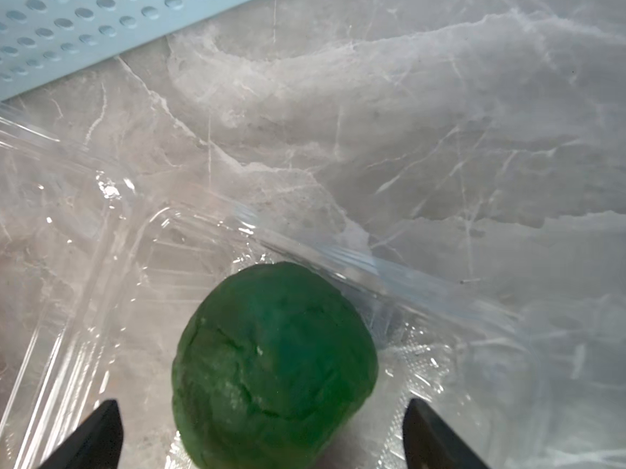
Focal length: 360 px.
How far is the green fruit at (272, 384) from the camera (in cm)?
10.1
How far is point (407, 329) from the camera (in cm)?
14.6
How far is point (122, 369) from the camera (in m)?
0.197
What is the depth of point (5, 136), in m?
0.266
